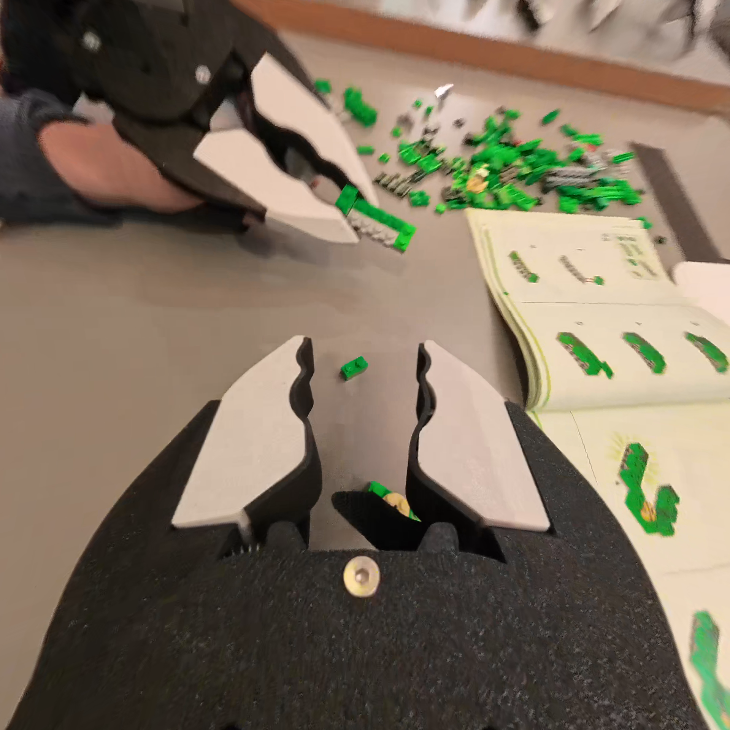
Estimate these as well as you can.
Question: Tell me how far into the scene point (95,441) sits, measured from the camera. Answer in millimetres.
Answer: 168 millimetres

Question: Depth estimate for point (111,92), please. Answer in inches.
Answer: 5.3 inches

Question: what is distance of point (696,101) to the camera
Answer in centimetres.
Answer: 41.4 centimetres

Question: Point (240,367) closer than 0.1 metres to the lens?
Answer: No

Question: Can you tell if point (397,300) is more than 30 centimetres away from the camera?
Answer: No

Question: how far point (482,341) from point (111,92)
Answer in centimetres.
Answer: 24.3 centimetres

